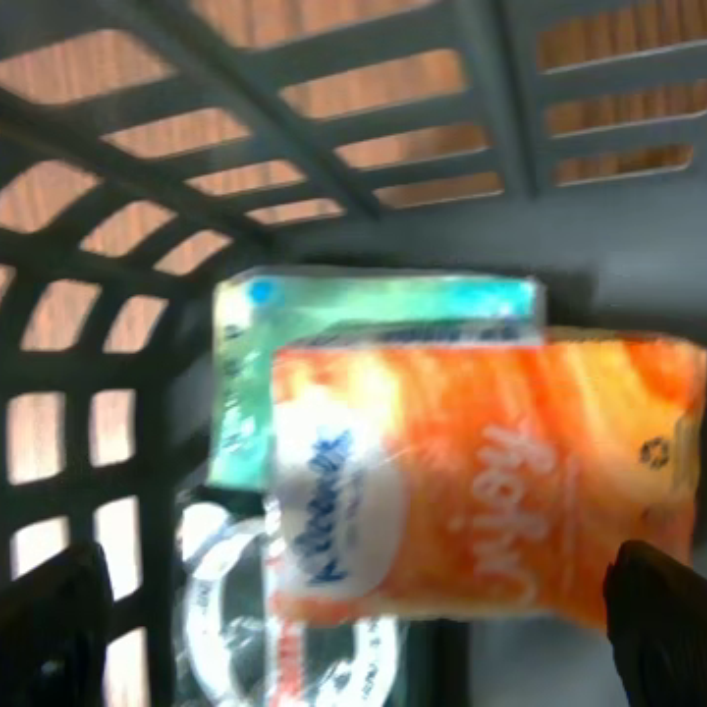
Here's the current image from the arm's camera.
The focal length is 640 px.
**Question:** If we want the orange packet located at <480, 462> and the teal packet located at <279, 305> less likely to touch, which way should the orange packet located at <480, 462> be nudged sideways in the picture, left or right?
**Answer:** right

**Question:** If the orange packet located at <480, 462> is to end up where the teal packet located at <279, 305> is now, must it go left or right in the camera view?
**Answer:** left

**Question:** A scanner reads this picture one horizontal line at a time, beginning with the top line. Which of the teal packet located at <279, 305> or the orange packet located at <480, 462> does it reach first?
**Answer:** the teal packet

